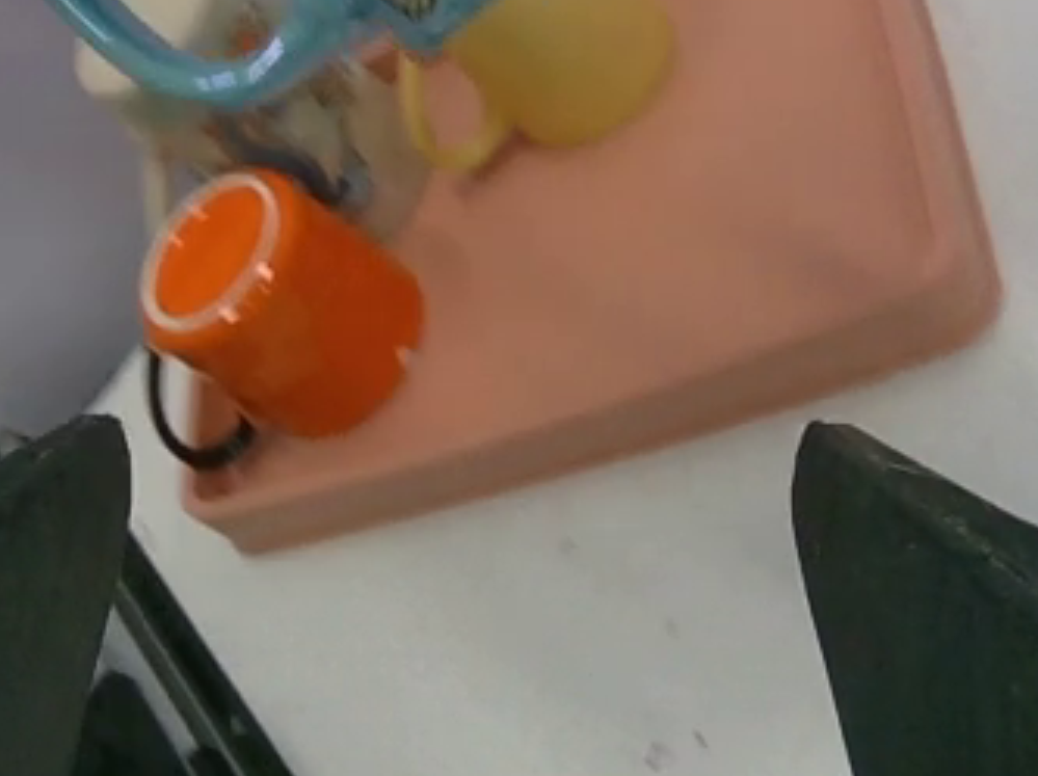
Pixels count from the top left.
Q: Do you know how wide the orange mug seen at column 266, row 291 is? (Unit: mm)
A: 110 mm
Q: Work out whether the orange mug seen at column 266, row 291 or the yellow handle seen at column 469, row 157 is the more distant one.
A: the yellow handle
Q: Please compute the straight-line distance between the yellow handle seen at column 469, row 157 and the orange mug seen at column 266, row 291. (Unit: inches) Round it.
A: 5 in
